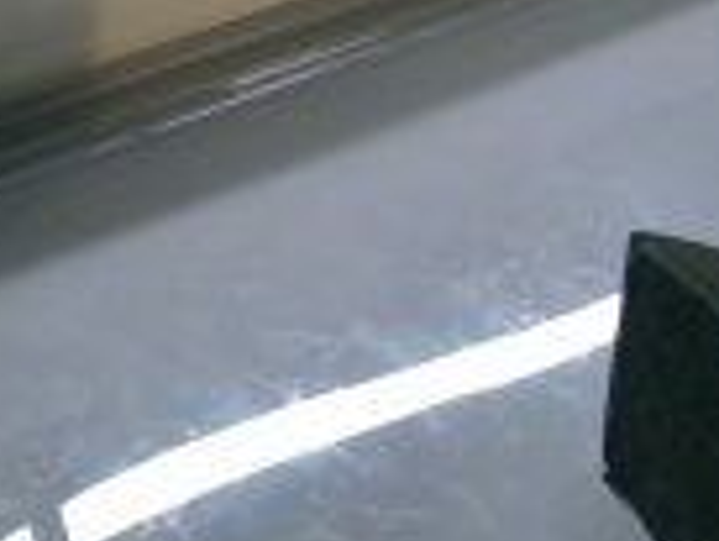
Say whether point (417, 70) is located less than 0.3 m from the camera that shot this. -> yep
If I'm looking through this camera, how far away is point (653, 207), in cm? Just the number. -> 16
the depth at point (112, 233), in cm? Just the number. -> 14
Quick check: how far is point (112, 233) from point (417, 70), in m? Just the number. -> 0.05
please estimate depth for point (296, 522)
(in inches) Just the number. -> 5
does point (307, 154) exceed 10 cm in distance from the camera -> yep
